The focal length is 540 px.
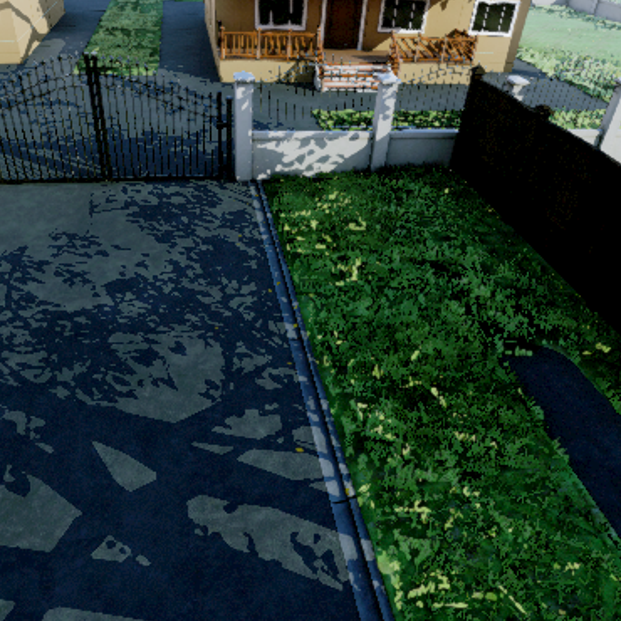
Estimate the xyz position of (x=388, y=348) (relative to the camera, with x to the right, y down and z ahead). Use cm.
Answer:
(122, 54, 861)

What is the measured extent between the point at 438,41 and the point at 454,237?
12.4m

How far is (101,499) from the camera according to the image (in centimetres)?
633

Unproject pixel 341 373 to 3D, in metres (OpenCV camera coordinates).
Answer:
(0.46, 0.89, 8.15)

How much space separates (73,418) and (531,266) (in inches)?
332

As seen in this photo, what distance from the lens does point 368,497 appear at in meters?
6.66

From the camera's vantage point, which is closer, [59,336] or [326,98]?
[59,336]

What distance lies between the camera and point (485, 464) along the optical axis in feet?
22.8

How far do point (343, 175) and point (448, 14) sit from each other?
41.5 feet

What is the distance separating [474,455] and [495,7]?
20845 millimetres

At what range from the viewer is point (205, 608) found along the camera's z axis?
5.59 m

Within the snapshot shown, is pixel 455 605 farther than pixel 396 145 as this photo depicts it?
No

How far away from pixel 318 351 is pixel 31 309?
4.68m

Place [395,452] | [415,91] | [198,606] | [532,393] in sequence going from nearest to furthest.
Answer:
[198,606] < [395,452] < [532,393] < [415,91]

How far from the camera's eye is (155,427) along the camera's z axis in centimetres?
713

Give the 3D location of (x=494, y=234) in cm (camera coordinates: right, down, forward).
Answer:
(386, -167, 1127)

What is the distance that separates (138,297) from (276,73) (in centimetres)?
1331

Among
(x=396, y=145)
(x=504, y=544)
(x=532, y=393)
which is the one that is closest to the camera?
(x=504, y=544)

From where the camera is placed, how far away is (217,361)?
26.6 feet

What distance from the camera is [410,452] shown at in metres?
7.14

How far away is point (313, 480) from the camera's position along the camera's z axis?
22.2 feet

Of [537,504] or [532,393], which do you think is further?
[532,393]

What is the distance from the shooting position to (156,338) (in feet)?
27.5
